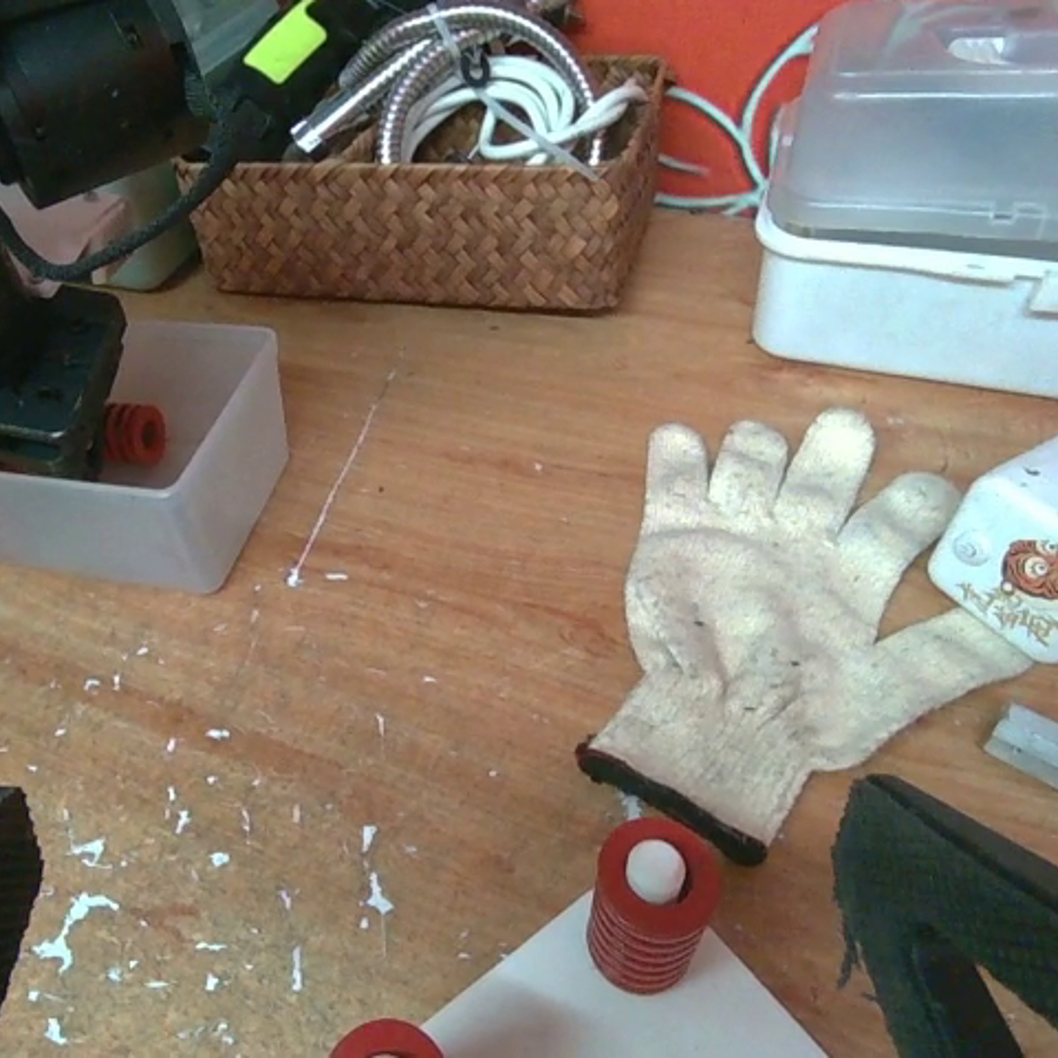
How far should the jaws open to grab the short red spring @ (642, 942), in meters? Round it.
0.03

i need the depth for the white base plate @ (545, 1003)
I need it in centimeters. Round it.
24

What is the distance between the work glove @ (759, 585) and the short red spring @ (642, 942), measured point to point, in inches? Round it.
7

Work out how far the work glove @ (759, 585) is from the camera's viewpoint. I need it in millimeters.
342

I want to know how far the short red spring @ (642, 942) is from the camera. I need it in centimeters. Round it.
21

